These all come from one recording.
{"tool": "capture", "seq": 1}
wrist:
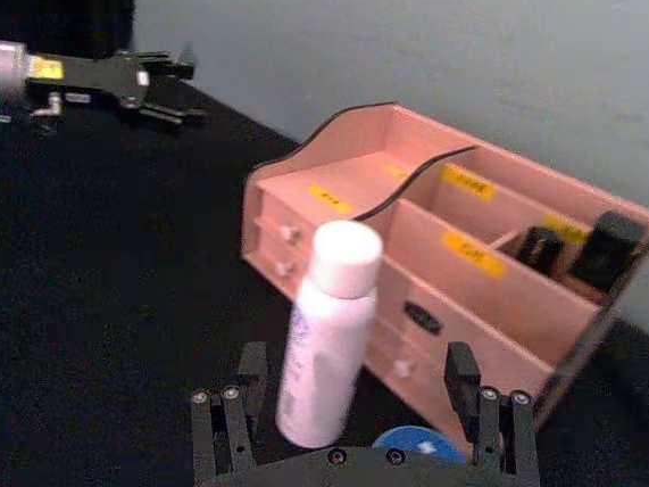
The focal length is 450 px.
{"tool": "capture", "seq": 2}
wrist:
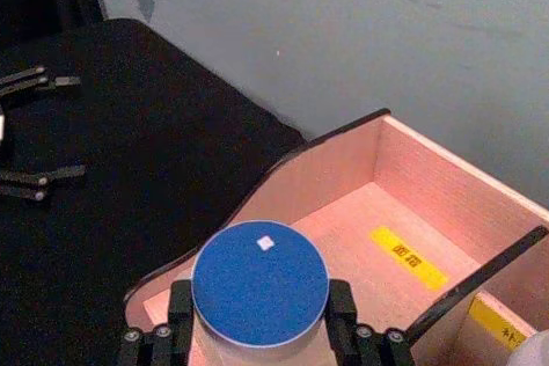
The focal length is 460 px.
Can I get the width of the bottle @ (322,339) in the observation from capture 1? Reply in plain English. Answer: Around 1.7 in, I'd say.
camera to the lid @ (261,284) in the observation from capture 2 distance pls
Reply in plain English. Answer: The depth is 6.0 in.
